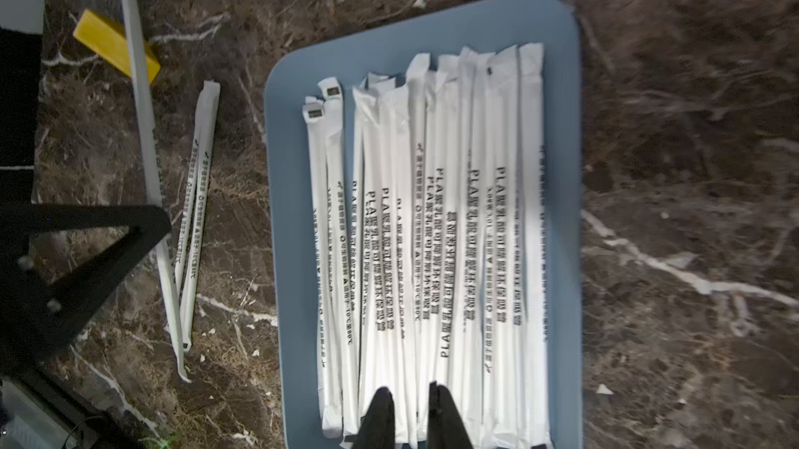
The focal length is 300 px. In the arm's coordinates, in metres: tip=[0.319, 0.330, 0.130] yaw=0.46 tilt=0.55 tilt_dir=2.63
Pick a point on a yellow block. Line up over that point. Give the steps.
Yellow block: at (99, 31)
Going straight down, the gripper lands at: (461, 307)
Offset right in the image ≈ -0.305 m
Offset up in the image ≈ 0.204 m
Image right, in the arm's axes = (cos(yaw), sin(yaw)) = (cos(0.46), sin(0.46)) = (0.896, 0.444)
Image up, in the arm's axes = (-sin(yaw), cos(yaw)) = (-0.444, 0.896)
Move = offset right × image right + offset up × image up = -0.305 × (0.896, 0.444) + 0.204 × (-0.444, 0.896) = (-0.364, 0.047) m
Target = tip + move = (0.319, 0.330) + (-0.364, 0.047) = (-0.045, 0.377) m
Distance to move = √((-0.364)² + 0.047²) = 0.367 m
Lined up before moving (within 0.02 m)? 0.367 ≥ 0.02, so no
